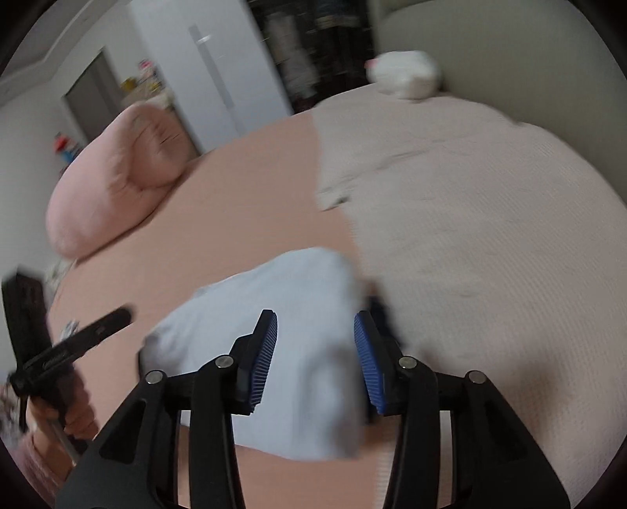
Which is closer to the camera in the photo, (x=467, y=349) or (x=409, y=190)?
(x=467, y=349)

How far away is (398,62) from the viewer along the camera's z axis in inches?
17.40

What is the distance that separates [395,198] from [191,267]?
13.64 inches

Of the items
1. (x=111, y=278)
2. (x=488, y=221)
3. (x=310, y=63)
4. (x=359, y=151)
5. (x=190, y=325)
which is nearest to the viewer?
(x=488, y=221)

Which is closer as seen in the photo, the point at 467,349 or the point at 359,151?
the point at 467,349

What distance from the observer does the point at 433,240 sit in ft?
0.685

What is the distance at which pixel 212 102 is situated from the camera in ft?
4.459

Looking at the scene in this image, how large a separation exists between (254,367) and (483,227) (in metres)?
0.219

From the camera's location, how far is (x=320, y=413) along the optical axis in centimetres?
12.5

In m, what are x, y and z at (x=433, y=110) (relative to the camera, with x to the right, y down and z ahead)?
(0.234, -0.278, 0.357)

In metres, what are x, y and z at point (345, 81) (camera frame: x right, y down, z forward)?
(0.233, -1.204, 1.338)

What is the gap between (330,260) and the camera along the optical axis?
0.205 metres

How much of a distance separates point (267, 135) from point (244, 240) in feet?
1.835

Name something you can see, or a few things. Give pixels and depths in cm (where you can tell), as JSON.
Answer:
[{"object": "garment", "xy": [305, 333]}, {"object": "white plush toy", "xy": [408, 73], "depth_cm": 43.4}, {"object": "pink pillow", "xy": [114, 184], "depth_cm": 55.1}]

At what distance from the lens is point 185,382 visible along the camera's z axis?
2.69 inches

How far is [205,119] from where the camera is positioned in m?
1.438

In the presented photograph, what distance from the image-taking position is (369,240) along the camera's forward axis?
0.261m

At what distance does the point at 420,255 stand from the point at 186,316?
0.249 m
